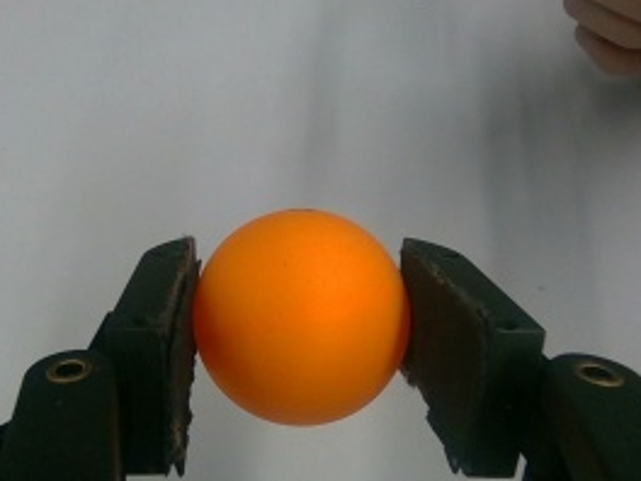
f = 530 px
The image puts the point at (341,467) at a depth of 205 mm.
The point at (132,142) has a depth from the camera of 273 mm.
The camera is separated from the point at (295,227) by 82 mm.
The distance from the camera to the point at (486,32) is 304 mm.
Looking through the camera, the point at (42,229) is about 250 mm away.
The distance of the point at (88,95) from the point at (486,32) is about 225 mm.
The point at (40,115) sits 281 mm from the camera.
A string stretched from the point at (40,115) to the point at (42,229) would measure 75 mm.
